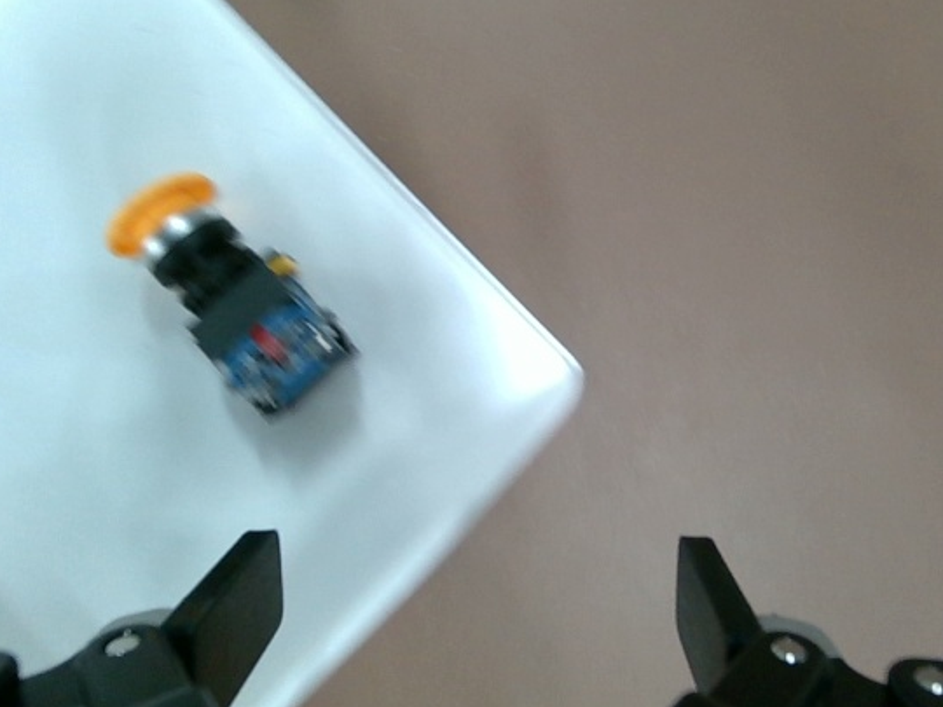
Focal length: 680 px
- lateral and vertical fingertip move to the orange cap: 110 mm to the left; 91 mm up
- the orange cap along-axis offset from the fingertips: 82 mm
